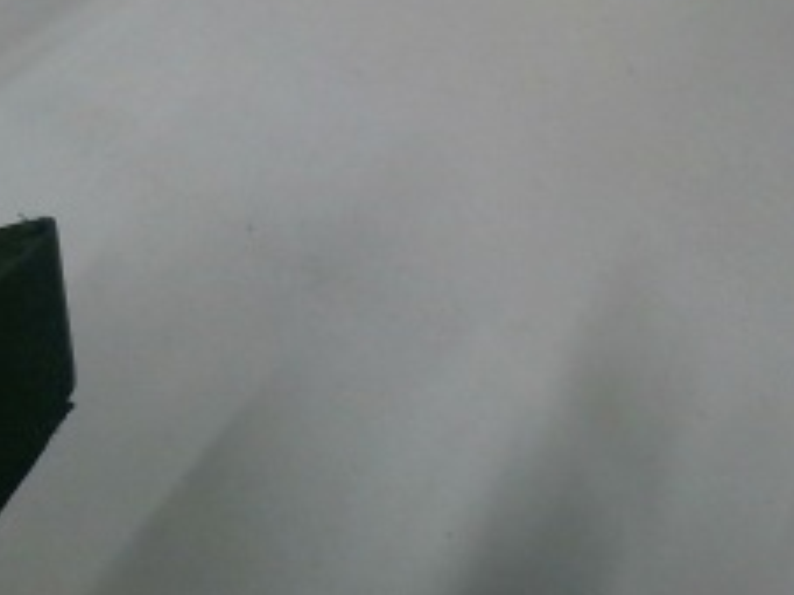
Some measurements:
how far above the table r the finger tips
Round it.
The tips are 3 cm up.
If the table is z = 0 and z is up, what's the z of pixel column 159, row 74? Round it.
Its height is 0 cm.
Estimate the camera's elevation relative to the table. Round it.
The camera is at 12 cm.
